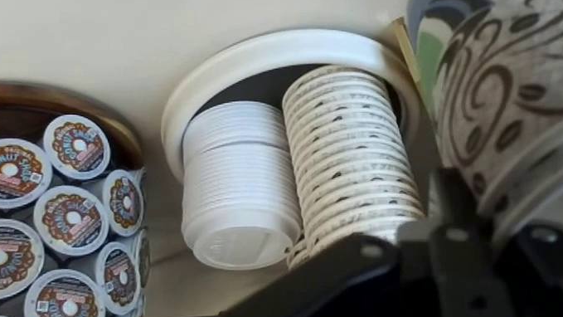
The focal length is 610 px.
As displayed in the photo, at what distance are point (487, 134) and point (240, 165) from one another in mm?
341

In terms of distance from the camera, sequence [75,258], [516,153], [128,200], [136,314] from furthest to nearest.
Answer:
[128,200] > [136,314] > [75,258] > [516,153]

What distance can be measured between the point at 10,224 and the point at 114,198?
7.8 centimetres

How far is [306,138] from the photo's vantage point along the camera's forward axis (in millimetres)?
461

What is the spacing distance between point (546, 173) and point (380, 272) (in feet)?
0.140

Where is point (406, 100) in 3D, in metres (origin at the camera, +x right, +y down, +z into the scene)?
(0.105, -0.048, 0.501)

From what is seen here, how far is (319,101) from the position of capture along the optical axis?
46.6 centimetres

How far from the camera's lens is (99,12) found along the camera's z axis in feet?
1.432

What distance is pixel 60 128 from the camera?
1.527 ft

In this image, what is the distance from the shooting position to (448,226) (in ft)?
0.421

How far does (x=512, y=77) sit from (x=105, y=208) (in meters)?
0.372

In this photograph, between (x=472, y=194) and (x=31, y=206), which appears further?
(x=31, y=206)

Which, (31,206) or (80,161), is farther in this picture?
(80,161)

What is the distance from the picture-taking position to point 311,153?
1.479ft

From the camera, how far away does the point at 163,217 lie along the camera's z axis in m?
0.655

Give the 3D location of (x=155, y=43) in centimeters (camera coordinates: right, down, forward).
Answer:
(-9.3, -8.6, 46.7)

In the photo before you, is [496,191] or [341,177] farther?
[341,177]

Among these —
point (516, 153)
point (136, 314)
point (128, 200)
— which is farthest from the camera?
point (128, 200)

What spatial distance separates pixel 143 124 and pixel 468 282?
467 mm

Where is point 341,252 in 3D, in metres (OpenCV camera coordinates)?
(0.012, 0.018, 0.118)

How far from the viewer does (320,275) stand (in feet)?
0.364

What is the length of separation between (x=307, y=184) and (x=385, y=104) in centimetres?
9.2

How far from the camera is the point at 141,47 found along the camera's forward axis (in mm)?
468
